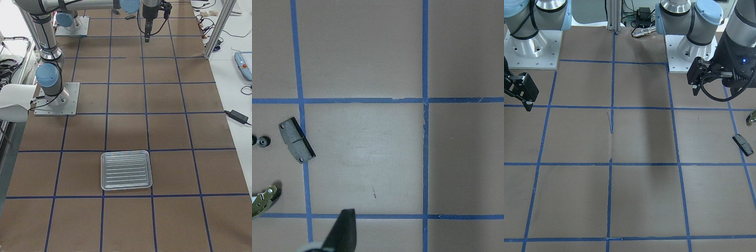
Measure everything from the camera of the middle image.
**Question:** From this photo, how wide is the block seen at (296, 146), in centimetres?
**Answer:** 4.1 centimetres

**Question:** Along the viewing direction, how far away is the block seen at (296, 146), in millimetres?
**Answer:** 491 millimetres

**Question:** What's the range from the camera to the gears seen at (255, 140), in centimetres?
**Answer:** 49.9 centimetres

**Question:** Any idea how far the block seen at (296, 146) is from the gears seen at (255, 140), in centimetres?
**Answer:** 8.6 centimetres

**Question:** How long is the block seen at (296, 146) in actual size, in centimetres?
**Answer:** 8.9 centimetres

